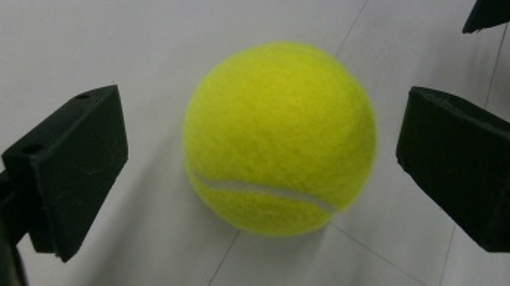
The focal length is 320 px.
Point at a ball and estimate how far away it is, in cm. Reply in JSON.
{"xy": [280, 136], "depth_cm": 8.4}
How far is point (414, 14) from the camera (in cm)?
21.0
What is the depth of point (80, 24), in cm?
15.0
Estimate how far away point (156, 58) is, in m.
0.15
